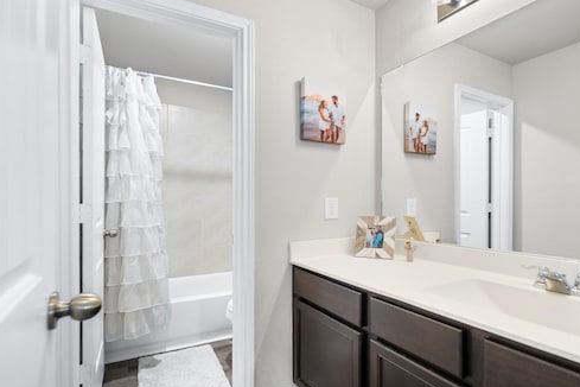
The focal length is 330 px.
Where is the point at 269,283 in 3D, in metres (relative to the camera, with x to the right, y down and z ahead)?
(-0.11, 0.49, 1.84)

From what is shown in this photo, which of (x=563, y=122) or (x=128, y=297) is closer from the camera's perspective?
(x=563, y=122)

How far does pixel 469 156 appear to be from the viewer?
165 centimetres

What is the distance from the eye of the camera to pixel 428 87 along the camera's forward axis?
1.85 m

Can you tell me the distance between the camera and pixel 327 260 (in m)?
1.84

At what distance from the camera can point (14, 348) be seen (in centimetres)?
39

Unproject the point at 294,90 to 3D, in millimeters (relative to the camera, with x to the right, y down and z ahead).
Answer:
(33, -587, 1908)

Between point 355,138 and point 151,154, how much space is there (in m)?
1.55

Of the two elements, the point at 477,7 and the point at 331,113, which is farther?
the point at 331,113

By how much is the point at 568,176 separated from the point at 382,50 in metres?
1.33

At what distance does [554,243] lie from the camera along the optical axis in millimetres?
1269

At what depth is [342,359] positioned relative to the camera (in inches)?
57.0

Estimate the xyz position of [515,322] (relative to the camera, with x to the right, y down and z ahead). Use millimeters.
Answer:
(634, 361, 890)

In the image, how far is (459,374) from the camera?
3.12ft

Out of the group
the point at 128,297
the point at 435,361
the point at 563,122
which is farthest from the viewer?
the point at 128,297

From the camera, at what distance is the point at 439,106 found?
1.80 m

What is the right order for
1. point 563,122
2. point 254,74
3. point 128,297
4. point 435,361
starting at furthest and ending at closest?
point 128,297
point 254,74
point 563,122
point 435,361

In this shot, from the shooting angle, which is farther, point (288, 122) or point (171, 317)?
point (171, 317)

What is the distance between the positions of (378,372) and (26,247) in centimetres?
122

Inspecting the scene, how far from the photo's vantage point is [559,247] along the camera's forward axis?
4.11ft

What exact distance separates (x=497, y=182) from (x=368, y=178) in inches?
30.7

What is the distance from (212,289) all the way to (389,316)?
2.45 m

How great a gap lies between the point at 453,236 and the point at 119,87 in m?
2.42
